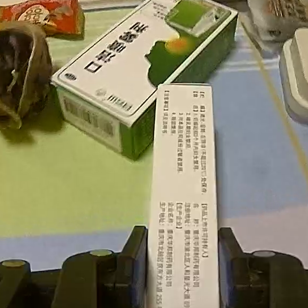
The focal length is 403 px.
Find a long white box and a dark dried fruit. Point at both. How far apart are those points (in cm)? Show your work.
Long white box: pixel (184, 195), depth ≈ 15.1 cm
Dark dried fruit: pixel (12, 74), depth ≈ 18.3 cm
Difference in the image plane ≈ 9.9 cm
Depth difference = 18.3 − 15.1 = 3.2 cm
Total distance = √(difference in the image plane² + depth difference²) = √(9.9² + 3.2²) = 10.4 cm
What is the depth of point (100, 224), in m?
0.187
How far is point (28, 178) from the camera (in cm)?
19.7
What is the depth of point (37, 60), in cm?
18.8
